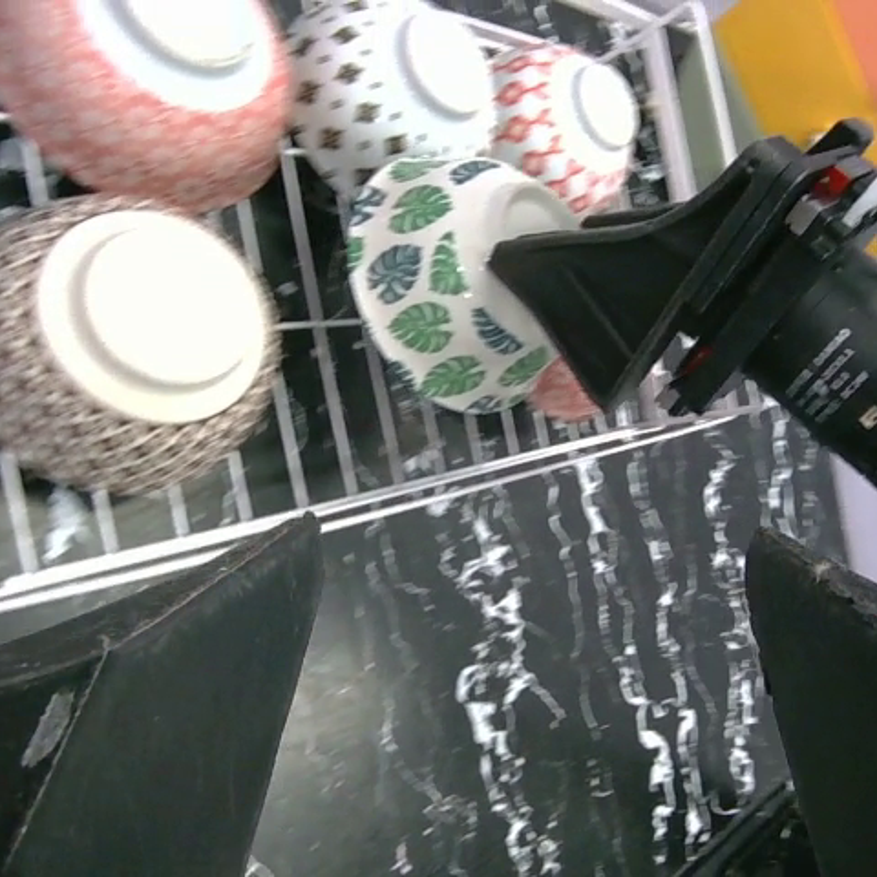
> Does the rack at (351, 448) have to be pushed rightward to align with the gripper, assuming the gripper remains in place?
[A] Yes [B] No
[A] Yes
> Can you tell me which way the gripper should slide sideways to line up with the white bowl at (455, 333)?
[A] right [B] left
[B] left
